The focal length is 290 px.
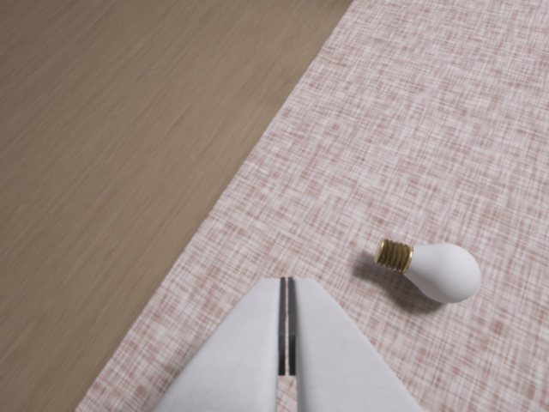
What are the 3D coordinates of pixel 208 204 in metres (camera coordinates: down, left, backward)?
(-0.005, 0.237, -1.050)

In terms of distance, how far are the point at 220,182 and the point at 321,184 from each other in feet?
2.966

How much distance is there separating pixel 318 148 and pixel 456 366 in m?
0.159

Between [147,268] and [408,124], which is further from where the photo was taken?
[147,268]

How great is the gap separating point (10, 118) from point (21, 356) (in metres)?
1.046

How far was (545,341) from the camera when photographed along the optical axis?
15.9cm

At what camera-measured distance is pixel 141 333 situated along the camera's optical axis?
18.4 cm

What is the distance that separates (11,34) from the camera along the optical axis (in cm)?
159.6

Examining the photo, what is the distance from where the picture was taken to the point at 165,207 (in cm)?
106.5

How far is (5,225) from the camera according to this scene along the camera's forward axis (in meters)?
1.110

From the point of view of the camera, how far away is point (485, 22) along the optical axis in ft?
0.839

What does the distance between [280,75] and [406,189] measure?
1189 millimetres

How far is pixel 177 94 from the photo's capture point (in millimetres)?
1281

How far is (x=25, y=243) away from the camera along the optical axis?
107.0cm

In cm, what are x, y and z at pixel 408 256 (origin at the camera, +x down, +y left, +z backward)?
(2.8, -7.4, -16.2)

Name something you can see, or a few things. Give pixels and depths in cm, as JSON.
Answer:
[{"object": "bulb", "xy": [432, 268], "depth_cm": 15.3}]

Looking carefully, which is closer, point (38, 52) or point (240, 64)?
point (240, 64)

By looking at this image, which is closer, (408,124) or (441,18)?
(408,124)
